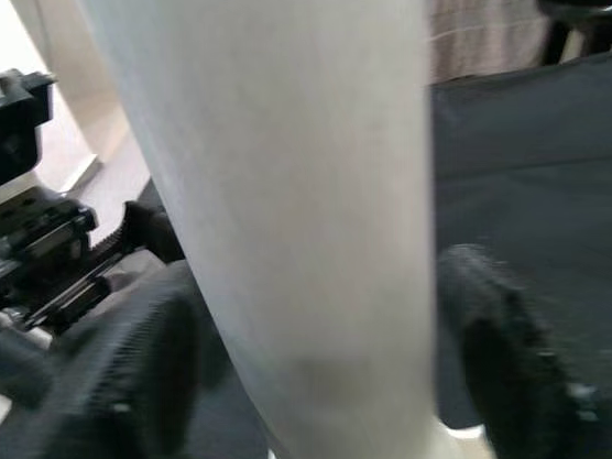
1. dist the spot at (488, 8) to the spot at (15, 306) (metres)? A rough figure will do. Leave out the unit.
0.91
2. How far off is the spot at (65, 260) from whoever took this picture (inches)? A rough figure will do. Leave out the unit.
8
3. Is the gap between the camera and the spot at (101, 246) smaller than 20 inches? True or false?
True
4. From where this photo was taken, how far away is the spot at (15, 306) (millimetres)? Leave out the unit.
175
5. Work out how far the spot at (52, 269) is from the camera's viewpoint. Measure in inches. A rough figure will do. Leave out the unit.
7
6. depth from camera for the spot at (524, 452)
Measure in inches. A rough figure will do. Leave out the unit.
3
